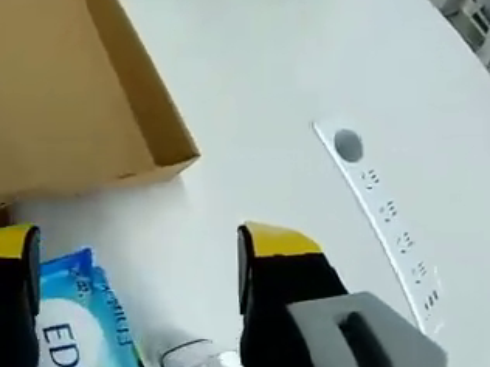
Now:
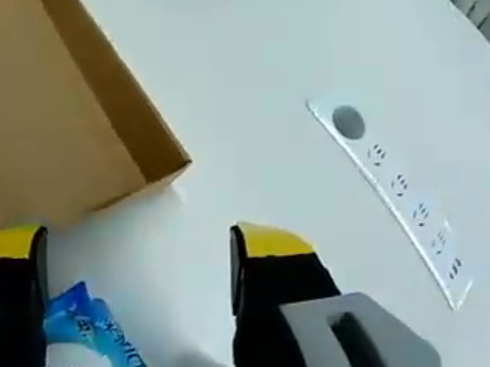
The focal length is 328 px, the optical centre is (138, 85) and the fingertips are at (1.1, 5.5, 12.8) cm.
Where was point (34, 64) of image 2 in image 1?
[72, 52]
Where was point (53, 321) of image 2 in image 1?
[54, 279]
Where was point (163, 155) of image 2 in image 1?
[175, 146]
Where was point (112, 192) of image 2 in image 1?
[125, 169]
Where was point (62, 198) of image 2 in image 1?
[83, 170]
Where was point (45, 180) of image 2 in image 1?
[71, 151]
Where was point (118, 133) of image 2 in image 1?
[138, 121]
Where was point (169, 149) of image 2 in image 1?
[181, 141]
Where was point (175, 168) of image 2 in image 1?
[184, 159]
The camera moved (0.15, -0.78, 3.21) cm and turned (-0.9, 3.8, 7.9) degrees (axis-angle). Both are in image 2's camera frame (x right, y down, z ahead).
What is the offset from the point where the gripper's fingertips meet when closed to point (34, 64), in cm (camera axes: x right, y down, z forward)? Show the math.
Match in image 1: (72, 52)
Lens distortion: too large to triangulate
Depth ≈ 26.3 cm
Right of the camera ≈ -8.6 cm
Down from the camera ≈ -1.8 cm
From the fingertips = (right, down, depth) - fingertips = (-8.6, -1.8, 26.3) - (1.1, 5.5, 12.8) = (-9.7, -7.3, 13.5) cm
Would closing now pinch that exact spot? no
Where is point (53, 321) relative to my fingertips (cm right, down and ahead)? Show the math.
Match in image 1: (54, 279)
Lens distortion: too large to triangulate
Depth ≈ 14.6 cm
Right of the camera ≈ -4.8 cm
Down from the camera ≈ 13.5 cm
From the fingertips = (right, down, depth) - fingertips = (-4.8, 13.5, 14.6) - (1.1, 5.5, 12.8) = (-5.9, 8.0, 1.8) cm
Would closing now pinch that exact spot? no
